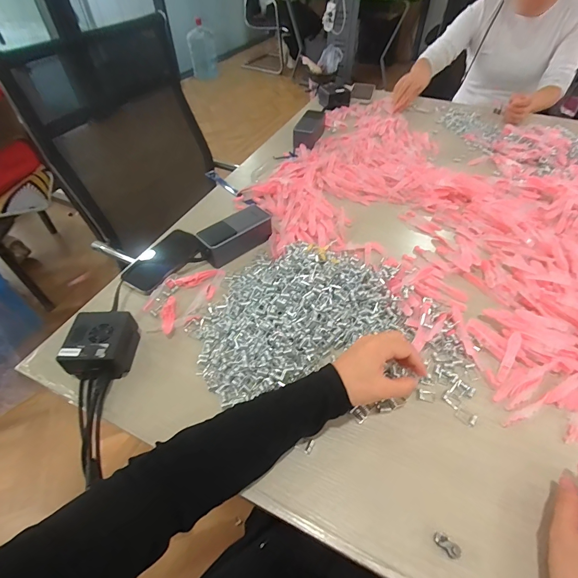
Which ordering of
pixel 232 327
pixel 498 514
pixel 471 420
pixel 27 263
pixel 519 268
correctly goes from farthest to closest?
pixel 27 263, pixel 519 268, pixel 232 327, pixel 471 420, pixel 498 514

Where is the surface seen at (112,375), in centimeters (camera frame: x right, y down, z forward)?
(-22.3, 10.9, 43.3)

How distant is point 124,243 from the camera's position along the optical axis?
1.571 metres

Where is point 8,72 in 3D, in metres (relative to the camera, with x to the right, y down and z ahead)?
(-0.500, -0.387, 0.611)

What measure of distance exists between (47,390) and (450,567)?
1.238 meters

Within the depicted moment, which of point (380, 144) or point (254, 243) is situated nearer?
point (254, 243)

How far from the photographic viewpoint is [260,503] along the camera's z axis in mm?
356

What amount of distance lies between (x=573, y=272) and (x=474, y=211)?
18.9cm

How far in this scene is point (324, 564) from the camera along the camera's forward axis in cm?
53.3

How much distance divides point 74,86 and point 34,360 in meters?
1.149

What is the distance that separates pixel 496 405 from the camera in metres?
0.416

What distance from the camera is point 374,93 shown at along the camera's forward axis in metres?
1.043

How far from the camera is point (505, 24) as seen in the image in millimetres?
977

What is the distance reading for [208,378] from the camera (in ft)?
1.448

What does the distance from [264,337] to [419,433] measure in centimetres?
22.1

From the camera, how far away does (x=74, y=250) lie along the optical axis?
1.567 m

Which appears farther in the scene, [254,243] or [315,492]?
[254,243]

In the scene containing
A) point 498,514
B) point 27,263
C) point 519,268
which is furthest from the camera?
point 27,263

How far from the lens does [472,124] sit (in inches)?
35.26

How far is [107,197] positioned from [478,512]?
1.516 m

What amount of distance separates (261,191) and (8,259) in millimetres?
1212

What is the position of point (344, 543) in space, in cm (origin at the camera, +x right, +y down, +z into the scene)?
(5.5, 25.3, 34.1)

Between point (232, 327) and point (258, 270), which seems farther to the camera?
point (258, 270)
